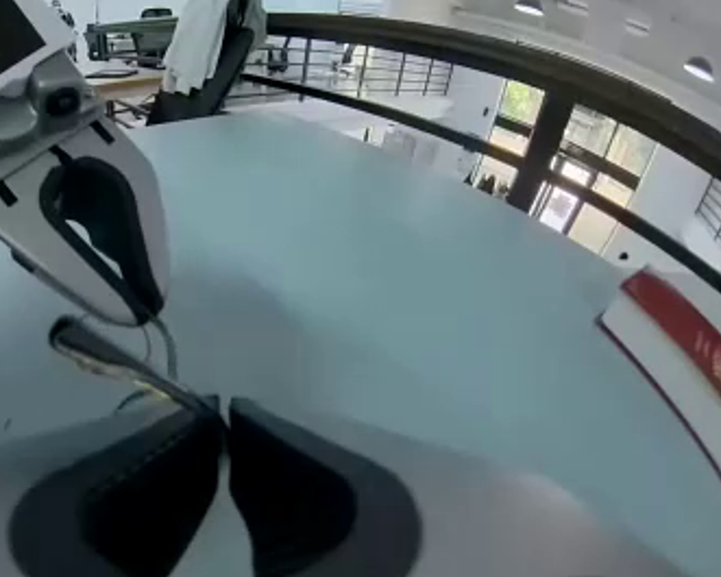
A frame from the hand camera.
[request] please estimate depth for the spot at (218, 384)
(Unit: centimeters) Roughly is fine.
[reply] 21 cm
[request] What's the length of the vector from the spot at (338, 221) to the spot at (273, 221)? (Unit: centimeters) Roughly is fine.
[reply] 8 cm
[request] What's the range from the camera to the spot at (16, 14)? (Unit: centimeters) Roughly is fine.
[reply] 6 cm
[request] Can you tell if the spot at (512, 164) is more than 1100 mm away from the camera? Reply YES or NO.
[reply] NO
